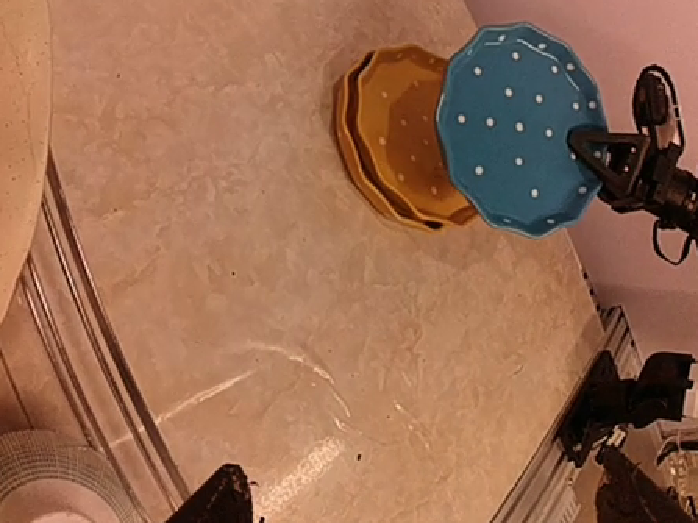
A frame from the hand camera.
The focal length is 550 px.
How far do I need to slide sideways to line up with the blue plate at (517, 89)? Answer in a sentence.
To be in line with the blue plate at (517, 89), the fingertips should slide 9.4 centimeters to the right.
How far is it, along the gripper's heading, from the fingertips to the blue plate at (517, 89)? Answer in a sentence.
The along-axis distance from the fingertips to the blue plate at (517, 89) works out to 43.4 centimeters.
